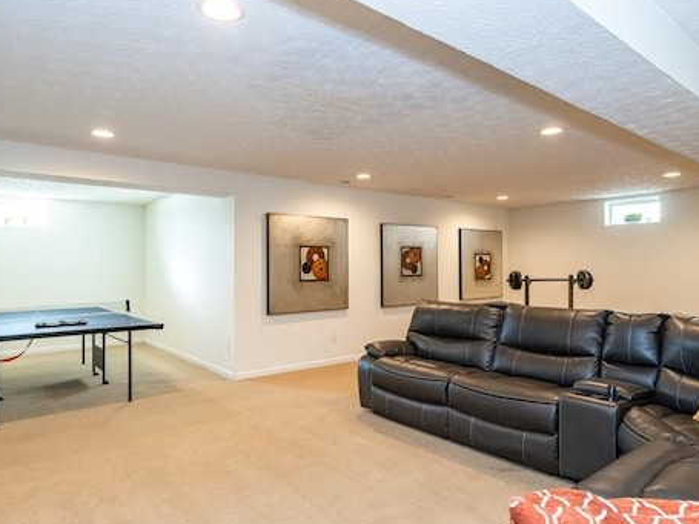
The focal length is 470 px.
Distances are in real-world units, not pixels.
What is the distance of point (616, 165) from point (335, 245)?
3.41 m

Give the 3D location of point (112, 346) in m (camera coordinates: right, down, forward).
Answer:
(-3.84, 1.37, 7.53)

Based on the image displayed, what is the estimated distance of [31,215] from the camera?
720cm

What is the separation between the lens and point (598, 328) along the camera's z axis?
3.35 meters

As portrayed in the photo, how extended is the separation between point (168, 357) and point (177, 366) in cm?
75

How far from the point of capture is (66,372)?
5.79 metres

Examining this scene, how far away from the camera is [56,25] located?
213cm

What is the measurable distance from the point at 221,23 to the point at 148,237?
6582 millimetres

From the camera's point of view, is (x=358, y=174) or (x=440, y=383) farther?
(x=358, y=174)

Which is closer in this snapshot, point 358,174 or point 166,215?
point 358,174

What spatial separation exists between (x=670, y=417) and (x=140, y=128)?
4084mm

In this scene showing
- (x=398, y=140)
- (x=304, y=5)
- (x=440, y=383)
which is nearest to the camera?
(x=304, y=5)

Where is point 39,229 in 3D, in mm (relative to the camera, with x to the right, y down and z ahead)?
(-4827, -497, 7258)

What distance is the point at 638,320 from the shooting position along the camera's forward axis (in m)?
3.20

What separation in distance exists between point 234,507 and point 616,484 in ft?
6.12

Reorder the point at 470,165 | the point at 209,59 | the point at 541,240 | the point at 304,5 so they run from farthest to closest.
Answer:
the point at 541,240, the point at 470,165, the point at 209,59, the point at 304,5

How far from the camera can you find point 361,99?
3097mm

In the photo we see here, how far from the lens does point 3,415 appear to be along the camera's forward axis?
4100 mm

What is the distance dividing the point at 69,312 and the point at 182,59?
4.93 metres

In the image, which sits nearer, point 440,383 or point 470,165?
point 440,383

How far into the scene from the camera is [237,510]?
2463 millimetres

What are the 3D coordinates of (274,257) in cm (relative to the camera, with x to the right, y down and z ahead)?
(-91, -5, 564)

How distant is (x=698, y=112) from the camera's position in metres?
2.69
